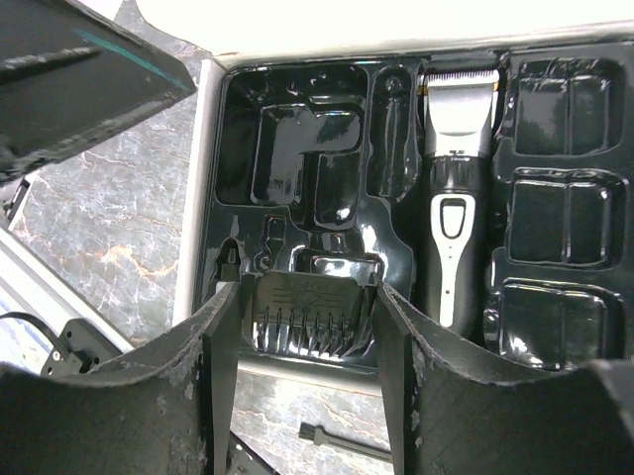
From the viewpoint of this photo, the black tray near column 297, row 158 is 0.295 m away.
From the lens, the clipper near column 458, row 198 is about 0.219 m away.
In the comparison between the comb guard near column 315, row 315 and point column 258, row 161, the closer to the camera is the comb guard near column 315, row 315.
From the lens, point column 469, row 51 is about 0.226 m away.
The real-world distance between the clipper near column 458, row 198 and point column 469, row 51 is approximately 0.088 m.
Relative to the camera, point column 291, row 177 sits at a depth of 0.294 m.
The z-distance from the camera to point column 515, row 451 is 0.030 m.
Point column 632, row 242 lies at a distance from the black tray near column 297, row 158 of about 0.210 m.
